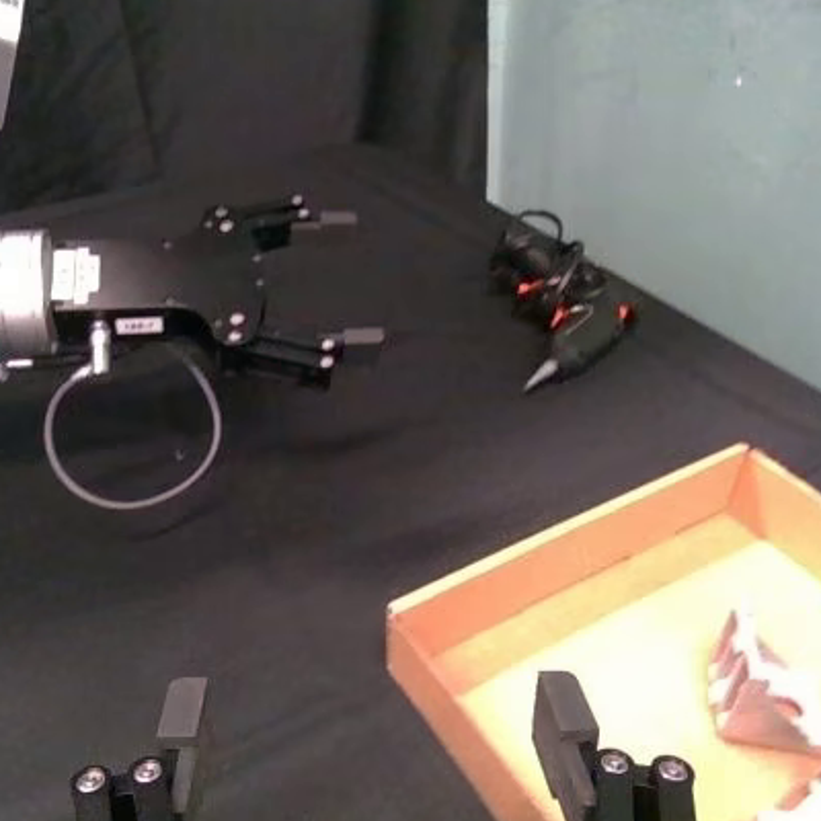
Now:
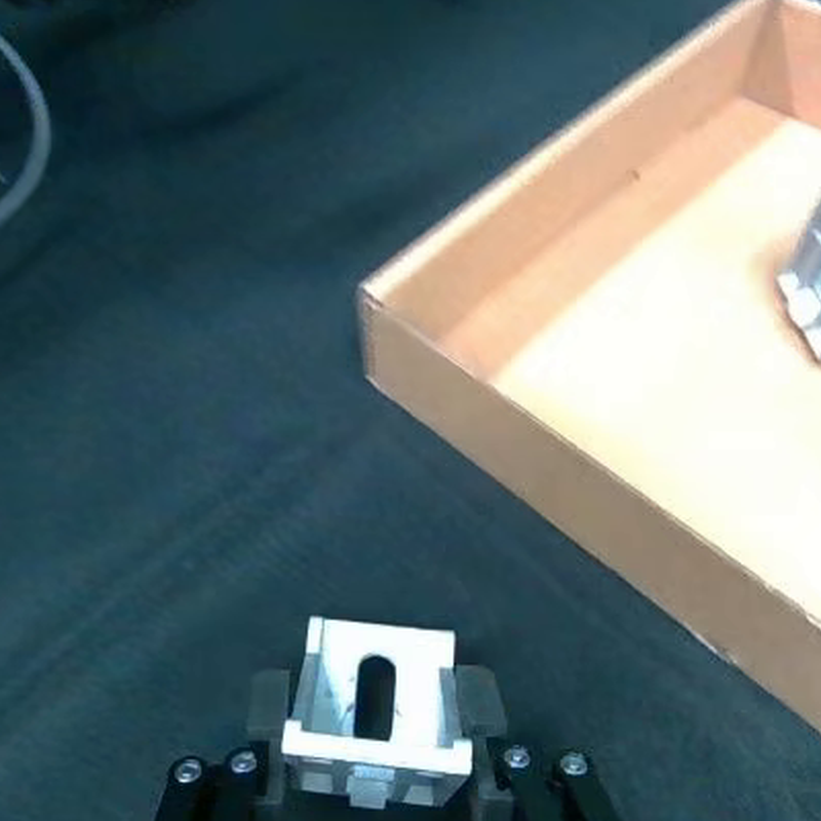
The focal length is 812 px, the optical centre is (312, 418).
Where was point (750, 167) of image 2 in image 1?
[718, 572]
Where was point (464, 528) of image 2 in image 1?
[424, 793]
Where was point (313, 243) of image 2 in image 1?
[377, 555]
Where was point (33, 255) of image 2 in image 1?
[185, 518]
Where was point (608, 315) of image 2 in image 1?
[574, 661]
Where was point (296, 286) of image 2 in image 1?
[357, 585]
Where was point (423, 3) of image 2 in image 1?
[508, 391]
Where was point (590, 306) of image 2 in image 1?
[563, 652]
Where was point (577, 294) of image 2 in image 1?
[556, 640]
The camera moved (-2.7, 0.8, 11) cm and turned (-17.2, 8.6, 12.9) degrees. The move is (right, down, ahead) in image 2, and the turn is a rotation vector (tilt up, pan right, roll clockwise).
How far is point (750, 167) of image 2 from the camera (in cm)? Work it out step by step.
Match in image 1: (718, 572)
Lens distortion: small
With the camera's turn undone = (718, 572) rotated by (17.2, -8.6, -12.9) degrees = (573, 250)
Shift in x = 573 − 750 = -177 px
Pixels from centre = 573 − 312 = 261 px
Depth = (focal length × move right − pixels from centre × move ahead) / shift = (812 × (-2.7) − 261 × 11) / (-177) = (-2192.4 − 2871) / (-177) = -5063.4 / (-177) = 28.6 cm
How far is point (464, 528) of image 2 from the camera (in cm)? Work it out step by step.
Match in image 1: (424, 793)
Lens distortion: small
With the camera's turn undone = (424, 793) rotated by (17.2, -8.6, -12.9) degrees = (345, 507)
Shift in x = 345 − 464 = -119 px
Pixels from centre = 345 − 312 = 33 px
Depth = (focal length × move right − pixels from centre × move ahead) / shift = (812 × (-2.7) − 33 × 11) / (-119) = (-2192.4 − 363) / (-119) = -2555.4 / (-119) = 21.5 cm
